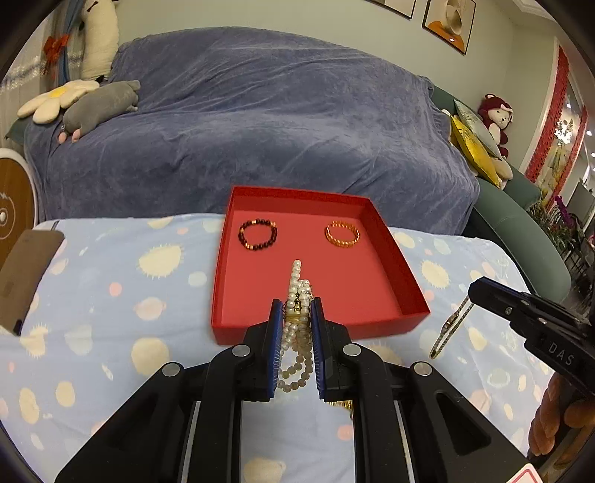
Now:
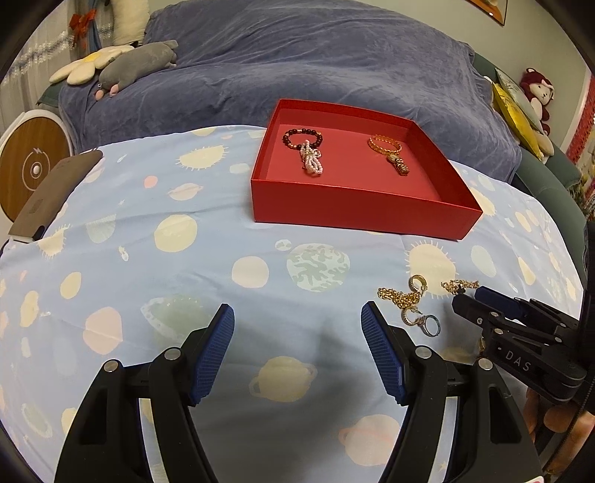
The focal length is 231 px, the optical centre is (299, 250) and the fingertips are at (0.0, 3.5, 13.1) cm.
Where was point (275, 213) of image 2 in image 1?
[235, 339]
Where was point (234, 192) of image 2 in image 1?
[196, 311]
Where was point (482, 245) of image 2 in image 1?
[432, 327]
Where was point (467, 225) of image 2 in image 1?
[415, 324]
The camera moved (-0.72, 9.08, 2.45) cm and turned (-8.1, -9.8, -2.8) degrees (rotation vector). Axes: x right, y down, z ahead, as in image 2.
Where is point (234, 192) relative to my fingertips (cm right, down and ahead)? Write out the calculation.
Same point in image 1: (196, 311)
Lens distortion: too large to triangulate
Depth by eye ≈ 23.5 cm
Right of the camera ≈ -6.9 cm
Down from the camera ≈ -6.1 cm
Offset = (right, down, depth) - fingertips = (-6.9, -6.1, 23.5) - (0.0, 3.5, 13.1) = (-6.9, -9.6, 10.4) cm
Between the fingers? no
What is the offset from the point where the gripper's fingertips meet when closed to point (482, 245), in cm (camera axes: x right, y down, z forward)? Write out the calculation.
Same point in image 1: (432, 327)
Lens distortion: too large to triangulate
Depth by eye ≈ 23.2 cm
Right of the camera ≈ 24.1 cm
Down from the camera ≈ -0.7 cm
Offset = (right, down, depth) - fingertips = (24.1, -0.7, 23.2) - (0.0, 3.5, 13.1) = (24.1, -4.2, 10.1) cm
Between the fingers? no
